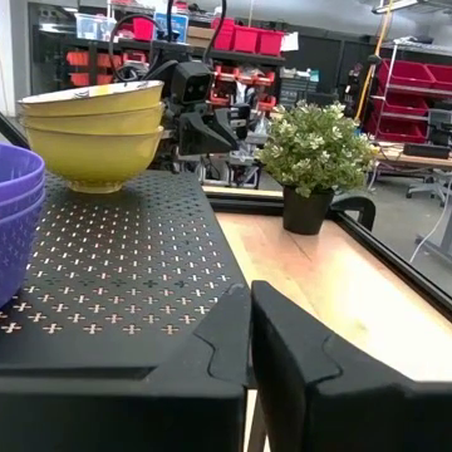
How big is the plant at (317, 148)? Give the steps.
Real size ≈ 16.1 cm
Edges: (270, 127), (365, 170)
Apparent size = √((365 − 270)² + (170 − 127)²) = 104 px
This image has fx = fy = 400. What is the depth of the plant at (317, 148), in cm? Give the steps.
Depth = focal length × real size ÷ apparent size = 400 × 16.1 ÷ 104 = 61.9 cm
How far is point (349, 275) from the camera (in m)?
0.551
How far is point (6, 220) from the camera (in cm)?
14.5
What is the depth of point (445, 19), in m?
4.335
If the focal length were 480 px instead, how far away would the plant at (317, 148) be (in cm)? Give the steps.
Depth = focal length × real size ÷ apparent size = 480 × 16.1 ÷ 104 = 74.3 cm
